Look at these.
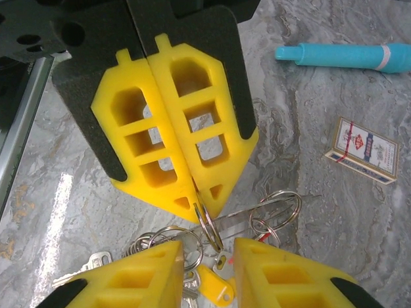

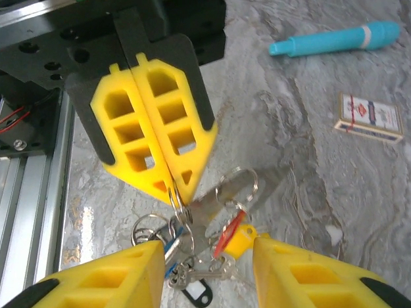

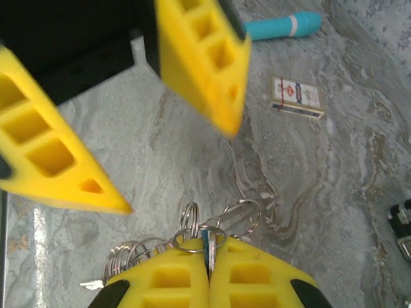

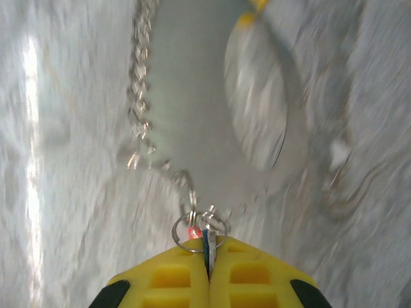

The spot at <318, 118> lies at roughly 21 cm from the camera.
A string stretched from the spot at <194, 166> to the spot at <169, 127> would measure 3 cm.
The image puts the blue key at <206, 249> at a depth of 8 cm.
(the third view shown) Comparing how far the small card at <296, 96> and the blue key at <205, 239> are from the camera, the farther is the small card.
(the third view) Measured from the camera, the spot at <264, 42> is 50 cm away.
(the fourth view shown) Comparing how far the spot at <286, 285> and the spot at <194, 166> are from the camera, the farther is the spot at <194, 166>.
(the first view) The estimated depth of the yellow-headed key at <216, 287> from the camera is 24 cm.
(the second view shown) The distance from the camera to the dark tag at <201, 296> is 24 cm.
